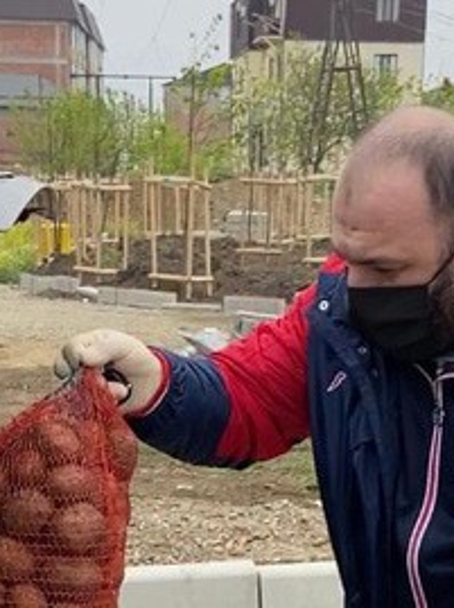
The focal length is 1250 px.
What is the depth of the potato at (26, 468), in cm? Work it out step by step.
Endpoints: (30, 444), (30, 487)
Real size ≈ 7.0 cm
Size in the image = 487 − 444 = 43 px
Depth = focal length × real size / size in the image = 1250 × 7.0 / 43 = 203.5 cm
